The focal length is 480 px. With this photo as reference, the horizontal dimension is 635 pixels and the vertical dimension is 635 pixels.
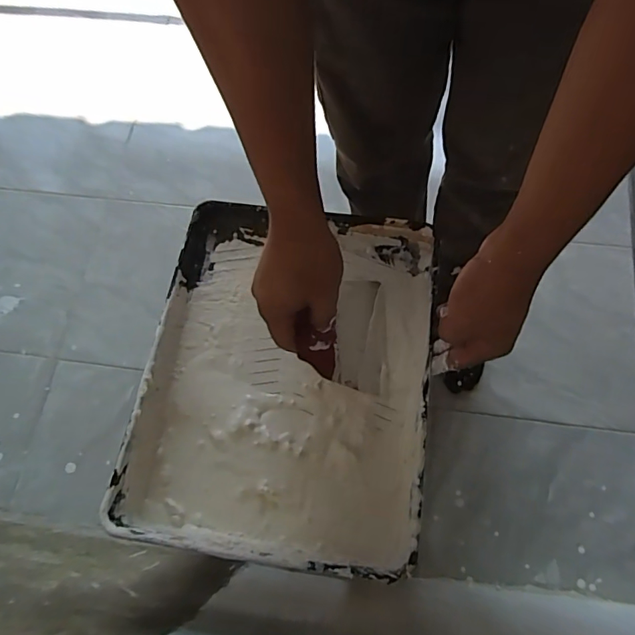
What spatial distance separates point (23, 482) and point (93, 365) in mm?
250

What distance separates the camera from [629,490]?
853 millimetres

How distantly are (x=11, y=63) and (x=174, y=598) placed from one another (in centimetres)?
146.7

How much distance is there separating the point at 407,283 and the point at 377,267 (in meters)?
0.04

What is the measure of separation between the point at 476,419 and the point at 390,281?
1.691ft

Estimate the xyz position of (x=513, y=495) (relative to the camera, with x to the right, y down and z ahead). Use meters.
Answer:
(0.364, 0.331, 0.875)

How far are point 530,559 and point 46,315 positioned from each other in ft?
3.52

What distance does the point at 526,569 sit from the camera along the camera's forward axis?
0.82 metres

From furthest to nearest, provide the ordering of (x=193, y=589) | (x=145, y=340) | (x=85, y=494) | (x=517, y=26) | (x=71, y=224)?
(x=71, y=224) → (x=145, y=340) → (x=85, y=494) → (x=193, y=589) → (x=517, y=26)

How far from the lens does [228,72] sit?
13.89 inches

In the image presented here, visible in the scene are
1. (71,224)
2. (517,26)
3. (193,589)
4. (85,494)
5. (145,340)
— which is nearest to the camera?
(517,26)

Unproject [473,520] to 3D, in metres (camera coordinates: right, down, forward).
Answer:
(0.285, 0.371, 0.862)

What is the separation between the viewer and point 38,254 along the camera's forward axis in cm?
110.9

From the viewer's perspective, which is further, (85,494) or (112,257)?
(112,257)

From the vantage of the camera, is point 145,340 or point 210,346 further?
point 145,340

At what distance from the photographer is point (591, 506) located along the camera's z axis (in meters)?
0.85

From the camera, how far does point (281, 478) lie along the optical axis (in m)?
0.47

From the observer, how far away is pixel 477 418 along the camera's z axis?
924 millimetres

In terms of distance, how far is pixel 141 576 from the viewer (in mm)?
589

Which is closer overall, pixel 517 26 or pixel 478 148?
pixel 517 26

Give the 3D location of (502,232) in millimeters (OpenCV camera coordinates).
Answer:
(139, -63, 358)

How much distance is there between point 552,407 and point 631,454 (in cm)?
15.7

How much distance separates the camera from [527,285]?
0.37 m
